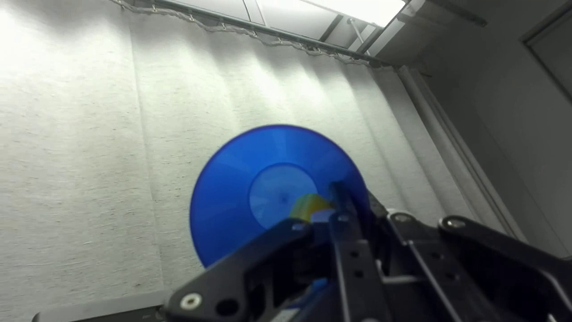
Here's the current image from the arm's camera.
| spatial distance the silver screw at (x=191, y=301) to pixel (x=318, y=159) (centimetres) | 10.1 |
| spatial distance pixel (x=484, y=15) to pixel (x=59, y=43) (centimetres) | 312.4 |
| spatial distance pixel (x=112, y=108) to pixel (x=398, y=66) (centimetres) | 238.2 |
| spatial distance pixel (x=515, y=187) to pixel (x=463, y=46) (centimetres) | 131.5 |
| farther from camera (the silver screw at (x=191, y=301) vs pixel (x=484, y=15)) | pixel (x=484, y=15) |
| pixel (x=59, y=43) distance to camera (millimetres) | 1275 |
